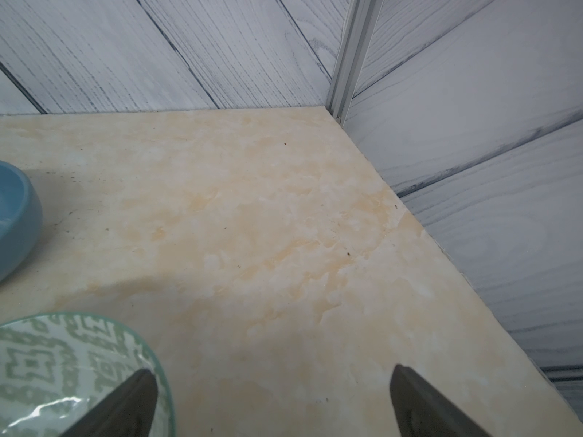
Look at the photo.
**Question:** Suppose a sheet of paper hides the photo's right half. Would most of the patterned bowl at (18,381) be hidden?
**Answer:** No.

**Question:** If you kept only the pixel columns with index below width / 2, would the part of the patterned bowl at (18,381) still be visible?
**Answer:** Yes.

